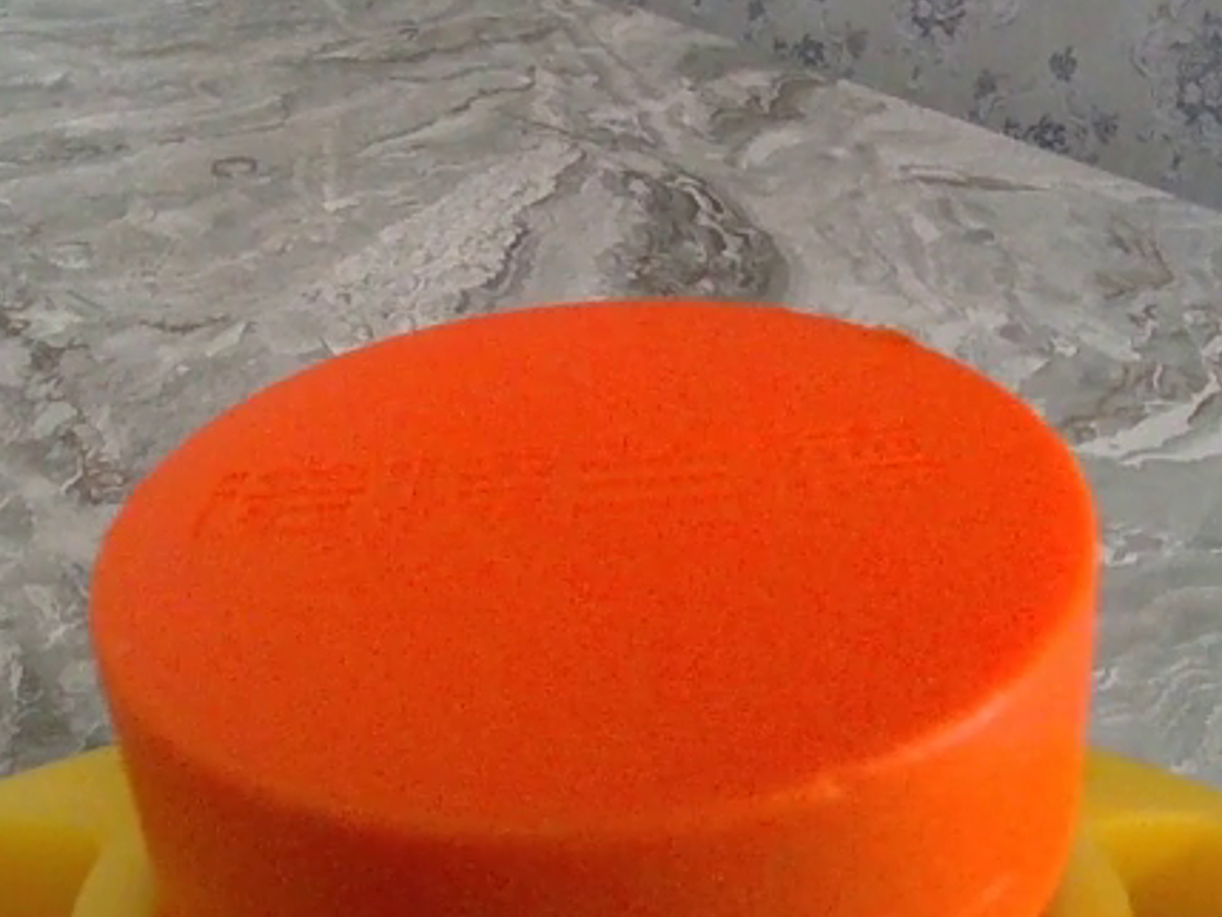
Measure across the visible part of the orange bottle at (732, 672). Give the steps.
True size: about 4.9 cm
Endpoints: (101, 672), (1092, 672)
Size in pixels = 1092 - 101 = 991 px
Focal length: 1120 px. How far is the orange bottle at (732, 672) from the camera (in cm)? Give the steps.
Distance from the camera = focal length * true size / size in pixels = 1120 * 4.9 / 991 = 5.5 cm
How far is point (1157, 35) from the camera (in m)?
0.445
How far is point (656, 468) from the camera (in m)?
0.064
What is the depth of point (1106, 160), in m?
0.477
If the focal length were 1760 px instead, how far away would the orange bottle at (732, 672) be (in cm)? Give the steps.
Distance from the camera = focal length * true size / size in pixels = 1760 * 4.9 / 991 = 8.7 cm
